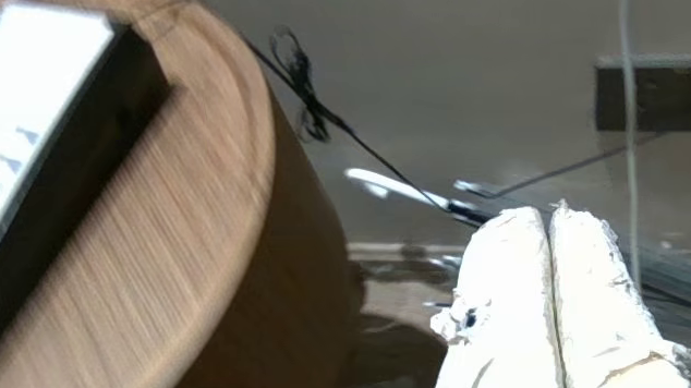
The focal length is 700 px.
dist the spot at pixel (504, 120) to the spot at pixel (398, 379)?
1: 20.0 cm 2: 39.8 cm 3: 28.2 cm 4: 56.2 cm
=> 2
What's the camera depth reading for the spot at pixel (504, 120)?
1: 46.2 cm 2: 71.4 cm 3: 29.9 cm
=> 2
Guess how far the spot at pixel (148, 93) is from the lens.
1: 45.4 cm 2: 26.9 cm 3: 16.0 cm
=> 1
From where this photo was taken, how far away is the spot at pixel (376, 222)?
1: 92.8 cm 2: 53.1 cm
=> 1
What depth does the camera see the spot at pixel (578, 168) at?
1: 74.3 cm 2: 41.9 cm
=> 1
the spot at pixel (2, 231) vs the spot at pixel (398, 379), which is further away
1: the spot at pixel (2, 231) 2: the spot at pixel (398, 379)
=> 2
